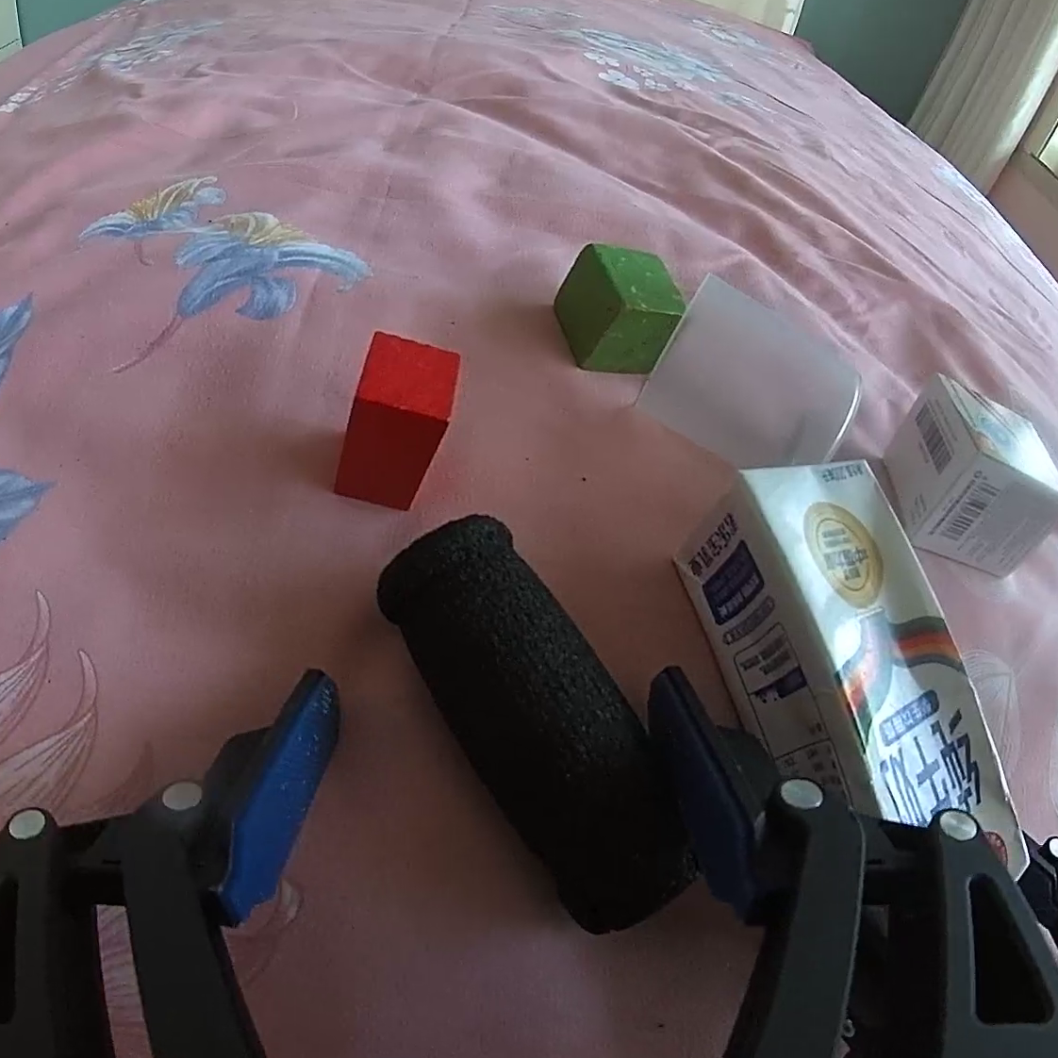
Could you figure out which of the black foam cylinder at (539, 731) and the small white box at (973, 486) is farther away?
The small white box.
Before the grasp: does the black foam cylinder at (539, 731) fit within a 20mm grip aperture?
No.
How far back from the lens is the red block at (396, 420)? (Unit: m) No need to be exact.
Approximately 0.12m.
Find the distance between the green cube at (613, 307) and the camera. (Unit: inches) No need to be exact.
About 6in from the camera.
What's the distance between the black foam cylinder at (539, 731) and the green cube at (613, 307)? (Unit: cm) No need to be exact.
roughly 12cm
